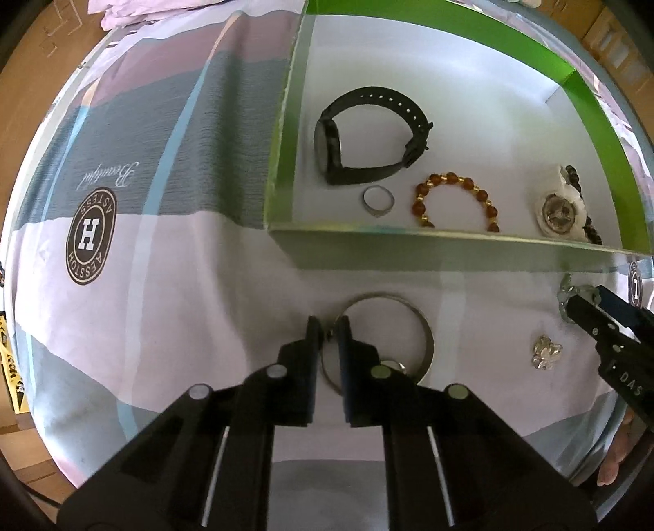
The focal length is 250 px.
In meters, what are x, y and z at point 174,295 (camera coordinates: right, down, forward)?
(-0.090, 0.021, 0.128)

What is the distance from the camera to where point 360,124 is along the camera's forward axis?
0.15 meters

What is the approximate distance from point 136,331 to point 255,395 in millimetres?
116

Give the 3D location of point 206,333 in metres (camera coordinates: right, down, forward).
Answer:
(-0.066, 0.040, 0.123)

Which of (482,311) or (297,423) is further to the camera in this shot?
(482,311)

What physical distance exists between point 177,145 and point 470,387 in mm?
255

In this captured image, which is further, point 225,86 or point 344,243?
point 225,86

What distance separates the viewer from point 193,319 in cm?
12.5

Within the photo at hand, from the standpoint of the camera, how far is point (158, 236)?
135mm

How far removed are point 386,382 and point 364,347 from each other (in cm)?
2.2

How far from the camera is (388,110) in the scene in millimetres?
150

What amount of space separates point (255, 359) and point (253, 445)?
0.08 meters

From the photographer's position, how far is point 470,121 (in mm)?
151

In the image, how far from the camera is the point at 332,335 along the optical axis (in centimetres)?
12.5

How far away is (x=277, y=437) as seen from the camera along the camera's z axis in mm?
113

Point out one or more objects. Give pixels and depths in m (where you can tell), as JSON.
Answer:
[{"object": "black strap", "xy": [370, 137], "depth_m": 0.145}, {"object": "round silver metal bangle", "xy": [421, 327]}, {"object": "plain silver ring", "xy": [378, 201]}]

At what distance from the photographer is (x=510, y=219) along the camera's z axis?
13.7cm
